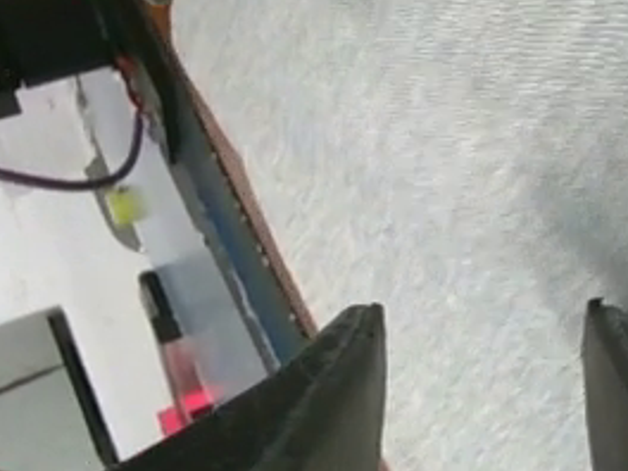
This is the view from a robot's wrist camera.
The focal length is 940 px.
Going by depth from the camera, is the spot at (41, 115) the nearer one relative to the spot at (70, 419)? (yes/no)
yes
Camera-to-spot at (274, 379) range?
4.4 inches
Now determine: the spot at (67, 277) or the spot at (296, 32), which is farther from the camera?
the spot at (67, 277)
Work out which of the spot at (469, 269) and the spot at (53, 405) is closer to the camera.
the spot at (469, 269)
